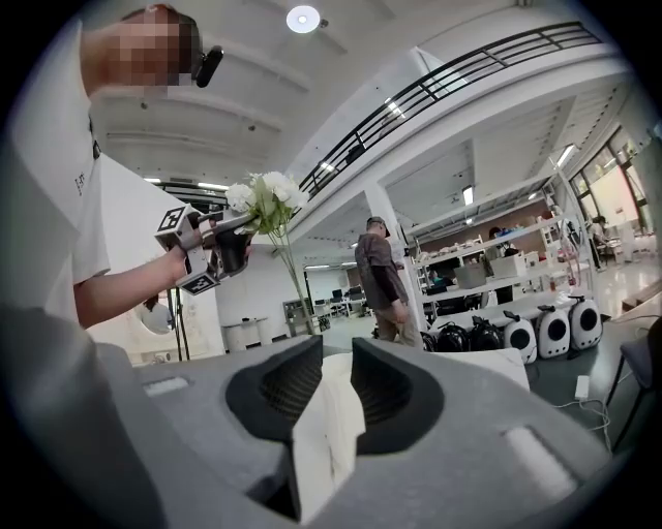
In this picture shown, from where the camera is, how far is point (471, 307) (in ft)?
7.438

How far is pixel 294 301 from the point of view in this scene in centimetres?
473.5

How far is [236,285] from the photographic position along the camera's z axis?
12.533 ft

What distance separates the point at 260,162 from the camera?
478.4 centimetres

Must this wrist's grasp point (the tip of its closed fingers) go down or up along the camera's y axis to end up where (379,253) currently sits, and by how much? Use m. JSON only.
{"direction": "up", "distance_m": 0.113}

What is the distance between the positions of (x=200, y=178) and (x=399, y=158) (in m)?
6.723

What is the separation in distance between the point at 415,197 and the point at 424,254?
1.935 metres

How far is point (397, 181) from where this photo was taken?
2416 millimetres

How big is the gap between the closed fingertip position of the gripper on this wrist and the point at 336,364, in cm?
65.2

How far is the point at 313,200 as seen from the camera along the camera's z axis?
283.0cm

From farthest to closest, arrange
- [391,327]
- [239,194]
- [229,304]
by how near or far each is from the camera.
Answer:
[229,304]
[391,327]
[239,194]

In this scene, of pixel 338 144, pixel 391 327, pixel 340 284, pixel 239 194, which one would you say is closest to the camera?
pixel 239 194

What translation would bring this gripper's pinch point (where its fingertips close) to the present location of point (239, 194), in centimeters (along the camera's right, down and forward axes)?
(-15.2, -16.5, 12.2)

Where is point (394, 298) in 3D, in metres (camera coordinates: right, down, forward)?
(0.480, 0.295, 1.181)

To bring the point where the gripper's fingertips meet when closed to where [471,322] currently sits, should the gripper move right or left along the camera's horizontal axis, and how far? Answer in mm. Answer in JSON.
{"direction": "right", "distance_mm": 1478}

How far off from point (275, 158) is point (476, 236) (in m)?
7.534

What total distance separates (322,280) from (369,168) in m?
4.200

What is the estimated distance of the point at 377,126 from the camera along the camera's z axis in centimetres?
225.4

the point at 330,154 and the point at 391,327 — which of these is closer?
the point at 391,327

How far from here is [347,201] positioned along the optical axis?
7.786ft

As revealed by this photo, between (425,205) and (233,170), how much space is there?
6.487m

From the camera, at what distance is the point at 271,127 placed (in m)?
3.591

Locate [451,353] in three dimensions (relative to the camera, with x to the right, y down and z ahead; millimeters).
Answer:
(448, 356, 464)

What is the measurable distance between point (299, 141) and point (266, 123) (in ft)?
4.029

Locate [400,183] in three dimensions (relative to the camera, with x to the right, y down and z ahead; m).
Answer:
(1.193, -1.392, 2.516)

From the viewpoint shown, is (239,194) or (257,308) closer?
(239,194)

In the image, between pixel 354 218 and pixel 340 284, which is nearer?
pixel 354 218
